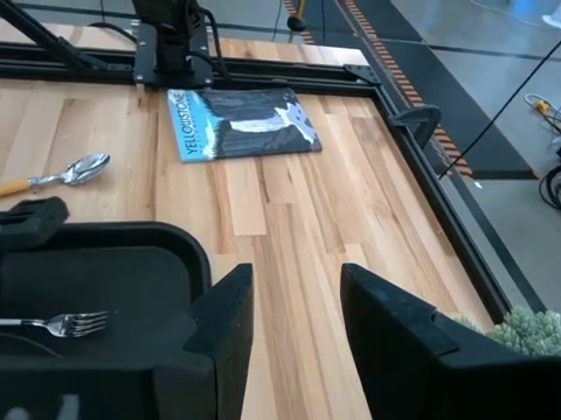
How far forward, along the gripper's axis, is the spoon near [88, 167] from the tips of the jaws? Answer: About 36.6 cm.
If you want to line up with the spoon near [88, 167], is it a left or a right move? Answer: Going by the photo, left.
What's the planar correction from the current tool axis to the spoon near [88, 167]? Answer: It's 23.5 cm to the left and 5.6 cm down.
